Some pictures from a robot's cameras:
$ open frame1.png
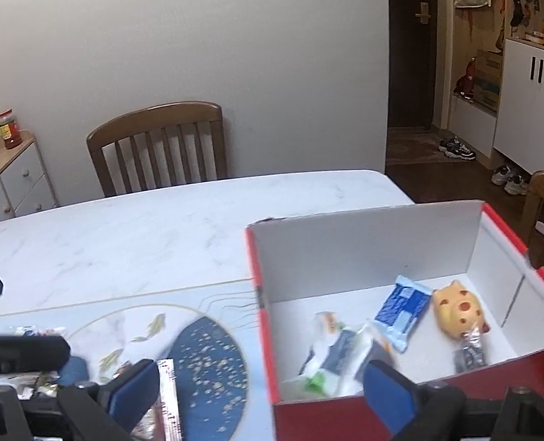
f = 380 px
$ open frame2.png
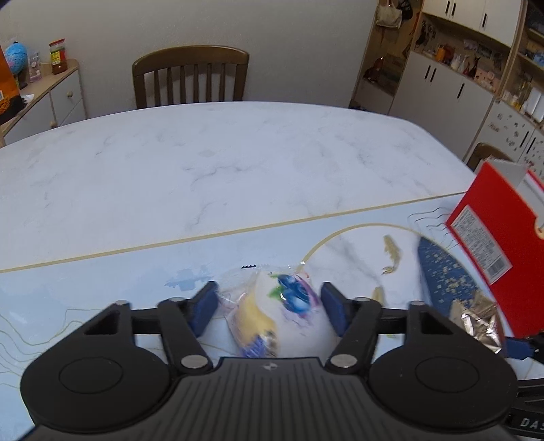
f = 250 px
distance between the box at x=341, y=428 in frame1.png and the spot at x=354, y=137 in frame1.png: 50.5 inches.
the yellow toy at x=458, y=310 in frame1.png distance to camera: 13.5 inches.
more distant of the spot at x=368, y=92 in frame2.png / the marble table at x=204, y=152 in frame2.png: The spot at x=368, y=92 in frame2.png.
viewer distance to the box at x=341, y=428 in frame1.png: 9.4 inches.
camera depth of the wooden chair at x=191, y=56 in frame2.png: 29.9 inches.
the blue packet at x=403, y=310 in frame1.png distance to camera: 15.6 inches.
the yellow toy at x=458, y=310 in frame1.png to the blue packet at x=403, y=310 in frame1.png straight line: 2.7 inches.
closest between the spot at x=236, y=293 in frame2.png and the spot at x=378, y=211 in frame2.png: The spot at x=236, y=293 in frame2.png.
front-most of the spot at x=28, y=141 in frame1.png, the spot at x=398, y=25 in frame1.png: The spot at x=28, y=141 in frame1.png.
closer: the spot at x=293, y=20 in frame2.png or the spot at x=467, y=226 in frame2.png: The spot at x=467, y=226 in frame2.png.
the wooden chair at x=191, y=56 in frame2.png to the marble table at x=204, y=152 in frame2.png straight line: 28.8 inches.
